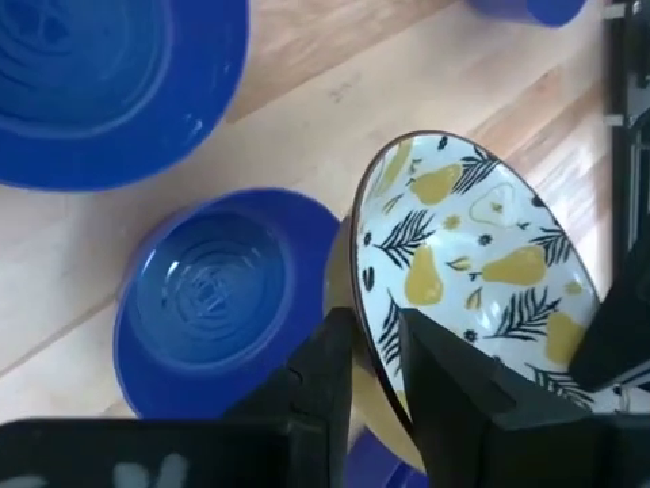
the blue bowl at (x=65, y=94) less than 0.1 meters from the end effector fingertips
No
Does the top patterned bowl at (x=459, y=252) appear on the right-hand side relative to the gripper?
Yes
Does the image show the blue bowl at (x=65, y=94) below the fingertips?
No
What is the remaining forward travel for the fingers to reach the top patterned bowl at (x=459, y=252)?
2.6 inches
